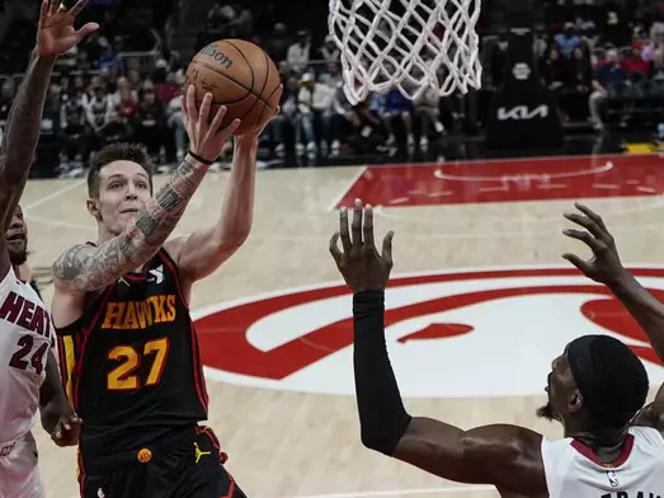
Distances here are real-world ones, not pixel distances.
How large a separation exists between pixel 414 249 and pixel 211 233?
7.70m

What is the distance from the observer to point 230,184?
3794 mm

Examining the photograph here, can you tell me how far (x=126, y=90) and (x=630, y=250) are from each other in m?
11.1

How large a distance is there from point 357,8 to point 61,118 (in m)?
13.3

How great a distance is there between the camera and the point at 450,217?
12.9 m

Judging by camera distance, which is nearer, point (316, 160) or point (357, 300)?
point (357, 300)

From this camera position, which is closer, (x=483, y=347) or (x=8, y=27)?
(x=483, y=347)

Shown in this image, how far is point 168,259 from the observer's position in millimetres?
3729

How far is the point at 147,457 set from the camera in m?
3.53

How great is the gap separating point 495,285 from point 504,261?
0.91 meters

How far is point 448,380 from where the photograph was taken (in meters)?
7.43

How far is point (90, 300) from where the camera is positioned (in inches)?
140

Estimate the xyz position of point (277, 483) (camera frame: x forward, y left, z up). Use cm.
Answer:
(588, 28, -119)

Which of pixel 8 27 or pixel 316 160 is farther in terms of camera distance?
pixel 8 27

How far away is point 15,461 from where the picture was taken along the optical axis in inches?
144

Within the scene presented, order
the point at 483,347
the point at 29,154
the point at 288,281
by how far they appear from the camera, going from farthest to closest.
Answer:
the point at 288,281 > the point at 483,347 > the point at 29,154

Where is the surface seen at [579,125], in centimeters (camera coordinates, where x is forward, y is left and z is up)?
(1930, -413, 206)

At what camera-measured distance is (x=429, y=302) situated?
9.32 m

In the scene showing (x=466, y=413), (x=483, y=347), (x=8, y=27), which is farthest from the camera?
(x=8, y=27)

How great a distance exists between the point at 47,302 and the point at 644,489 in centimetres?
777

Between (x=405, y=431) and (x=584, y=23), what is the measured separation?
19.3m

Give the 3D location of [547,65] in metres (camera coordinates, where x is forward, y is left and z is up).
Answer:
(19.01, -3.55, 3.01)

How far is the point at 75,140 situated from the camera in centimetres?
1976
